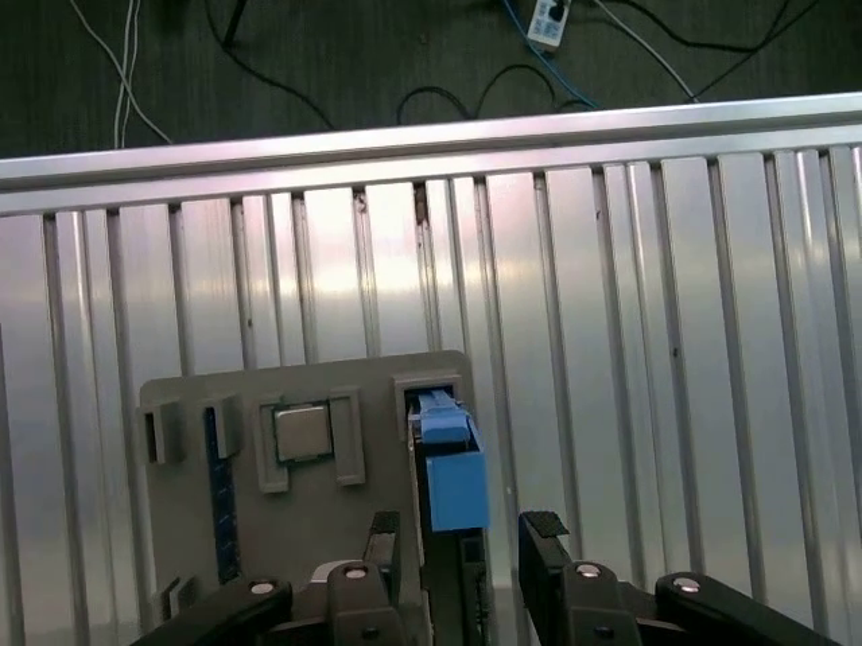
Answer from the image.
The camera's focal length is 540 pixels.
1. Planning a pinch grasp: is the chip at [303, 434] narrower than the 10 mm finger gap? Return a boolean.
False
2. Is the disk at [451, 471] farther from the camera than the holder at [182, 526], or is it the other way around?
The holder
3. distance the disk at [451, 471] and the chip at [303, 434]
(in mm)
Roughly 163 mm
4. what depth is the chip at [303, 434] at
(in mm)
Roughly 326 mm
